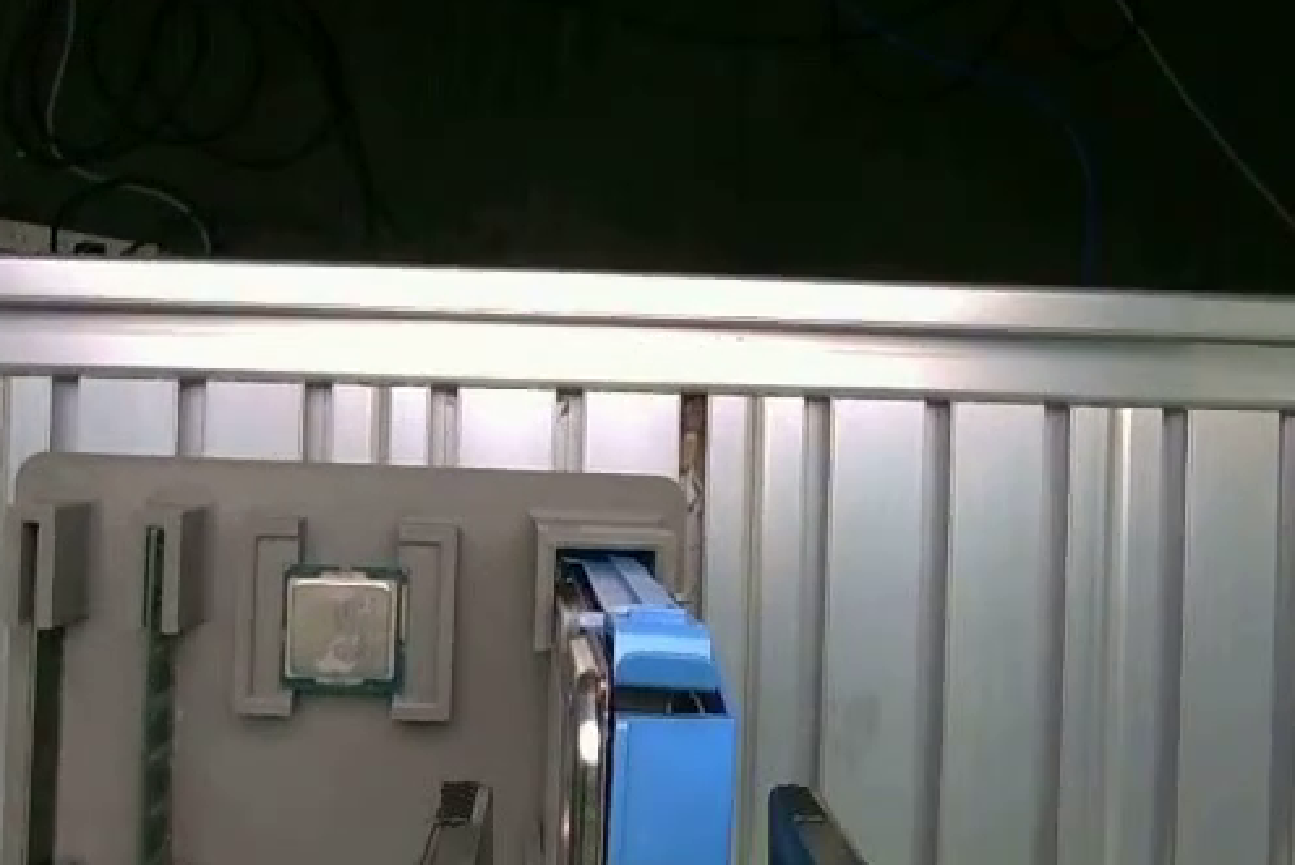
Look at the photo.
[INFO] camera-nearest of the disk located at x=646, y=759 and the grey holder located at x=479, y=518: disk
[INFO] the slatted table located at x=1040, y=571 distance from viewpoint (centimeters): 33.5
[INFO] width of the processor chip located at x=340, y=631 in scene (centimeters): 3.6
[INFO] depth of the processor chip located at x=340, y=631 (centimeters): 30.6
